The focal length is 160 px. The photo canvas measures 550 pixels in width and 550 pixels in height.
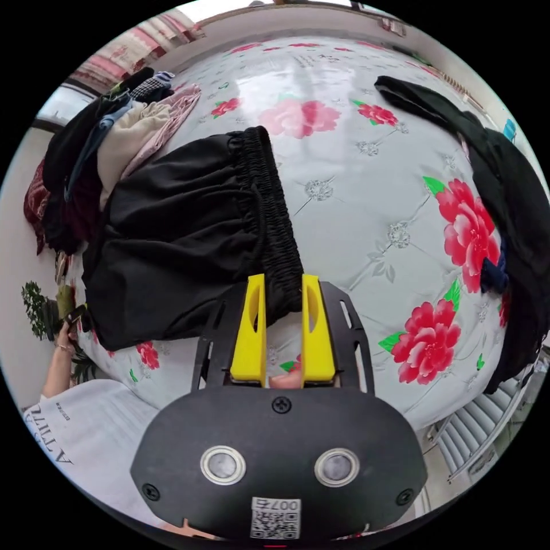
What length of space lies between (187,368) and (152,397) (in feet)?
0.733

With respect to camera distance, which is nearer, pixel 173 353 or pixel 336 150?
pixel 336 150

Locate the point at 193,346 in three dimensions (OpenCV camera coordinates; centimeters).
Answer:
(-14.8, 11.8, 25.2)

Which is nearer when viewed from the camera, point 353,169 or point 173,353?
point 353,169

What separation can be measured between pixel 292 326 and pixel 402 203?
25.7 cm

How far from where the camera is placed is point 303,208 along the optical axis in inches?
8.64

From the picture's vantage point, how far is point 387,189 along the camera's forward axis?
0.634ft

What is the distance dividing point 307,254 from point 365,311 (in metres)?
0.113

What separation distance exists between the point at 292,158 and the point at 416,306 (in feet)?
0.999

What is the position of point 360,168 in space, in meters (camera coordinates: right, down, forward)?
(0.137, -0.180, 0.201)

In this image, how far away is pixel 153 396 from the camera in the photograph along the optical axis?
283mm

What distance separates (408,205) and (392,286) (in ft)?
0.436

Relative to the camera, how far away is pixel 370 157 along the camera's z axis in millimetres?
197

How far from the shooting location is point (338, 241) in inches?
8.25

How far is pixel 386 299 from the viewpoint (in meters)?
0.194

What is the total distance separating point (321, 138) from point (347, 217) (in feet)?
0.534

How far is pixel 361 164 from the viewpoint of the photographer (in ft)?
0.660

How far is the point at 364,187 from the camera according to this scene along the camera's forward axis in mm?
201

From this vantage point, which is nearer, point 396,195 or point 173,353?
point 396,195

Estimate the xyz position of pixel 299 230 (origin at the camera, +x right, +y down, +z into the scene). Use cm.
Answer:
(3.3, -7.0, 22.0)

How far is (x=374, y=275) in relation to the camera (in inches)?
7.81
